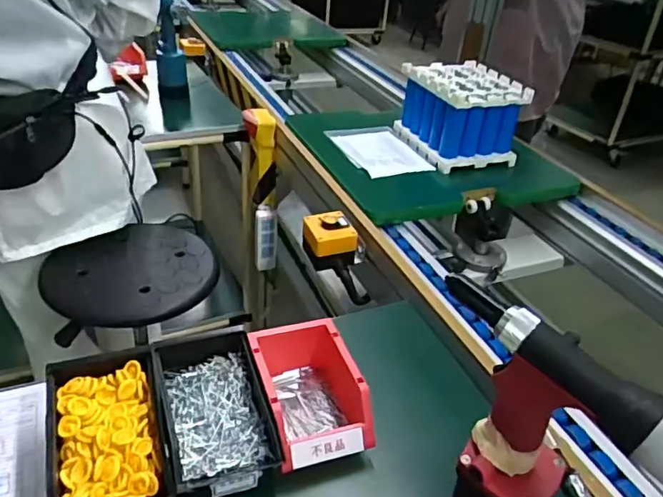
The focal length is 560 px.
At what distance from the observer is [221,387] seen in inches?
24.21

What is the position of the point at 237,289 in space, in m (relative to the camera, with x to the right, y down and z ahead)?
(-0.315, 0.138, 1.868)

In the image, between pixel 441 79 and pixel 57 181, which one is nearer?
pixel 57 181

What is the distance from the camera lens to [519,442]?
1.524 ft

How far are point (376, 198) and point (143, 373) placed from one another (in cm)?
59.2

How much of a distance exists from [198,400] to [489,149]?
0.787 meters

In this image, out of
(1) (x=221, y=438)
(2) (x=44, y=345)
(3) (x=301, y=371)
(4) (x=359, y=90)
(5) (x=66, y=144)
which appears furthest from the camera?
(4) (x=359, y=90)

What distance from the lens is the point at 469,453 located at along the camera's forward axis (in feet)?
1.669

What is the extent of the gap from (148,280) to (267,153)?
1.519ft

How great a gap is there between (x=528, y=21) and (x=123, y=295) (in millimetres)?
1200

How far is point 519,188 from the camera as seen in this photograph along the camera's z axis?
1.189 metres

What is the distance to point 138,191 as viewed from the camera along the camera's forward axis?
119.2cm

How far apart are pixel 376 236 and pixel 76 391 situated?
1.699ft

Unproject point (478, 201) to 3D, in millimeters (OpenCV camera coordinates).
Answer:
(277, -90, 1054)

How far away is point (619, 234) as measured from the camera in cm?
103.6

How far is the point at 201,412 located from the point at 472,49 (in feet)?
3.747

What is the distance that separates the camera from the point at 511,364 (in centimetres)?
44.8

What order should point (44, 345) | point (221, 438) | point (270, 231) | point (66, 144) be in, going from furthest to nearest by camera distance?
point (270, 231)
point (44, 345)
point (66, 144)
point (221, 438)

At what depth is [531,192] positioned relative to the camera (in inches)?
45.62

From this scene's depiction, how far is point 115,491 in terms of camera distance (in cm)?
51.1

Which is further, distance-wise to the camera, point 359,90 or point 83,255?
point 359,90

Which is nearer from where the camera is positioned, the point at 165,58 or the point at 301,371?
the point at 301,371

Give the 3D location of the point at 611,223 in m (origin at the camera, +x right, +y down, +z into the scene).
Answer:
(0.531, -0.047, 1.060)
